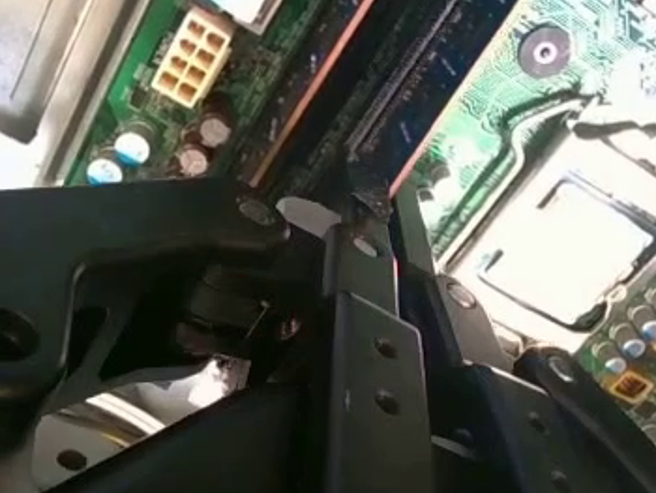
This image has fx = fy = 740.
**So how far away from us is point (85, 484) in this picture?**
66 mm

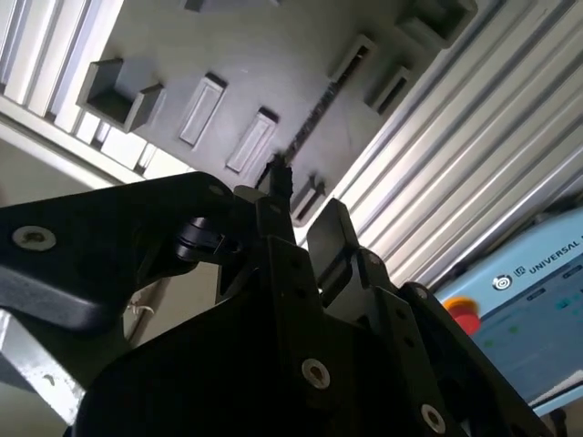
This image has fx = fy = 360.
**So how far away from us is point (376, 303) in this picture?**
93 mm

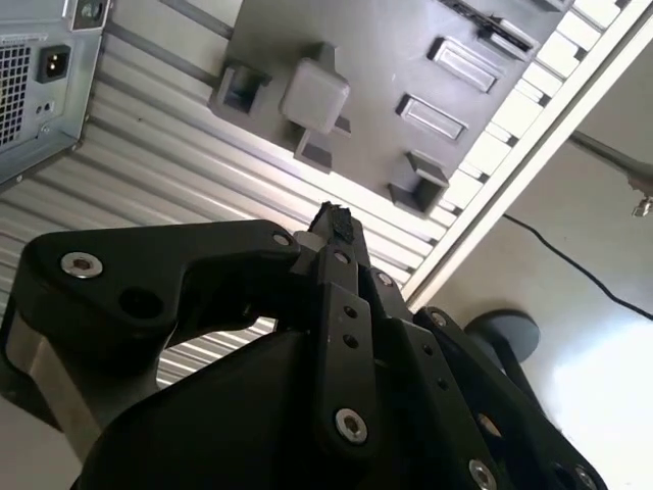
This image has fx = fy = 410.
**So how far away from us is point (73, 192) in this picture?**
379 mm

